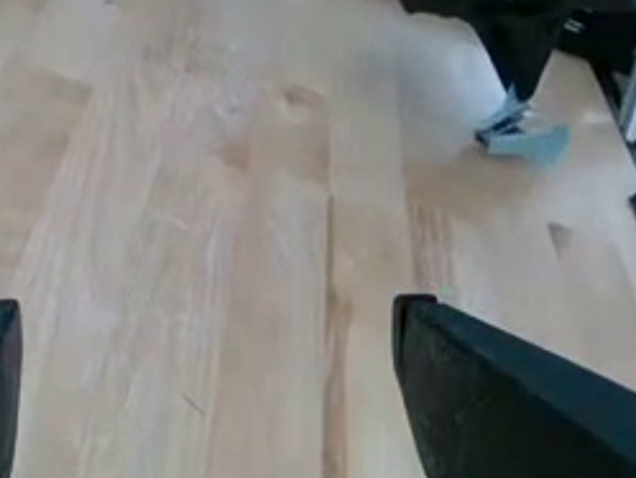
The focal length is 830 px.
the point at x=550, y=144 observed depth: 585 mm
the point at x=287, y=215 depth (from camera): 430 mm
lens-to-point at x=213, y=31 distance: 524 mm
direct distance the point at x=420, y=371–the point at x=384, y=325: 302 mm
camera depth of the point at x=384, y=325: 406 mm
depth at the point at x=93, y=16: 478 mm
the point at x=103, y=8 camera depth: 489 mm
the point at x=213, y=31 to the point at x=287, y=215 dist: 161 mm
